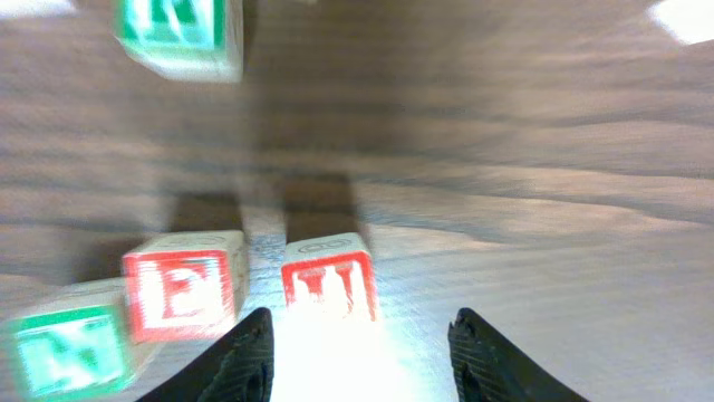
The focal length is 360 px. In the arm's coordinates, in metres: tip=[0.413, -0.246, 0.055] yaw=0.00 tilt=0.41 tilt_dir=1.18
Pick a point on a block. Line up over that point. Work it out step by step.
Block: at (186, 268)
Spot straight below the gripper: (342, 294)
Offset right in the picture ~ -0.050 m
Offset up in the picture ~ 0.010 m
Picture right, in the arm's axes = (cos(yaw), sin(yaw)) = (cos(0.00), sin(0.00)) = (1.000, 0.000)
Picture up, in the arm's axes = (-sin(yaw), cos(yaw)) = (0.000, 1.000)
Move = offset right * picture right + offset up * picture up = -0.050 * (1.000, 0.000) + 0.010 * (0.000, 1.000) = (-0.050, 0.010) m
Goal = tip + move = (0.413, -0.246) + (-0.050, 0.010) = (0.363, -0.236) m
Distance to move = sqrt((-0.050)**2 + 0.010**2) = 0.051 m
Lined up already (within 0.02 m)? 0.051 >= 0.02, so no
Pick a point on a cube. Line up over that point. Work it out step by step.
Cube: at (78, 361)
Spot straight below the gripper: (342, 294)
Offset right in the picture ~ -0.084 m
Offset up in the picture ~ -0.020 m
Picture right, in the arm's axes = (cos(yaw), sin(yaw)) = (cos(0.00), sin(0.00)) = (1.000, 0.000)
Picture up, in the arm's axes = (-sin(yaw), cos(yaw)) = (0.000, 1.000)
Move = offset right * picture right + offset up * picture up = -0.084 * (1.000, 0.000) + (-0.020) * (0.000, 1.000) = (-0.084, -0.020) m
Goal = tip + move = (0.413, -0.246) + (-0.084, -0.020) = (0.329, -0.266) m
Distance to move = sqrt((-0.084)**2 + (-0.020)**2) = 0.086 m
Lined up already (within 0.02 m)? 0.086 >= 0.02, so no
